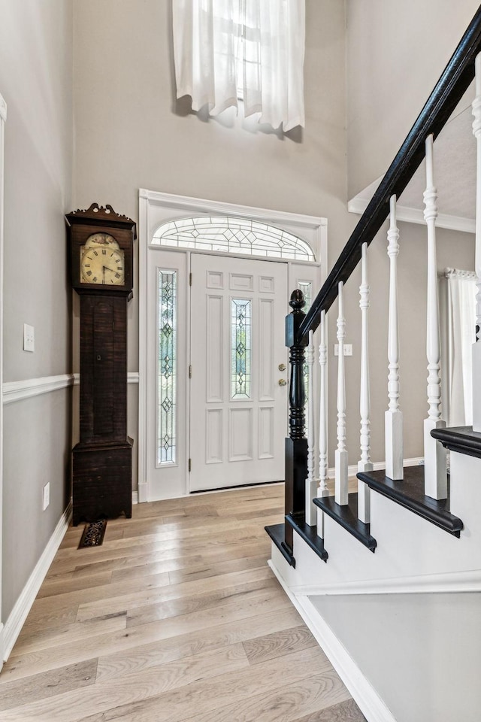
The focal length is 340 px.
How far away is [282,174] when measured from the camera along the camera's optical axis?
3043 mm

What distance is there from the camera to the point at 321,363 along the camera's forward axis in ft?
4.64

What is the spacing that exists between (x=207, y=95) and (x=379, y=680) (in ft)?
11.6

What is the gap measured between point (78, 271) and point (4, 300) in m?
1.09

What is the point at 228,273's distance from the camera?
2887 mm

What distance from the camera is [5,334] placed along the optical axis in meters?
1.33

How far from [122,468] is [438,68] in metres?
3.45

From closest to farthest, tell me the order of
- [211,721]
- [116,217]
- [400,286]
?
[211,721] < [116,217] < [400,286]

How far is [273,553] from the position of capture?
1.76 meters

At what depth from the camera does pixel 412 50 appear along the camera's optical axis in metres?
2.54

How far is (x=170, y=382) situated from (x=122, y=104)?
2148 mm

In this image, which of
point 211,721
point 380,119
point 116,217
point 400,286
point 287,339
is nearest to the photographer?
point 211,721

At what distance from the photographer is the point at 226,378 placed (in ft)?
9.46

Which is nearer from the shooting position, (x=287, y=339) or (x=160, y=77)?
(x=287, y=339)

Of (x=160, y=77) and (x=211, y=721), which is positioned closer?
(x=211, y=721)

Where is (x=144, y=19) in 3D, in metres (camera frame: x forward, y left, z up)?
(2.66, 0.74, 2.63)

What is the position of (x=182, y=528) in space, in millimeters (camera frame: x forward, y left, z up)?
(2219, 375, -1077)

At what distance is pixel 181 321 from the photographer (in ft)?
9.08

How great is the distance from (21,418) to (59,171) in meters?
1.61

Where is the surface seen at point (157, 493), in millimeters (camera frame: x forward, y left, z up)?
(2695, 650, -1038)

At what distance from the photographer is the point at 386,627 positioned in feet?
3.30

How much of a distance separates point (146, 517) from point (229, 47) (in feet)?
12.0

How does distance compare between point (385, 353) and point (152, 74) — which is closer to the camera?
point (152, 74)
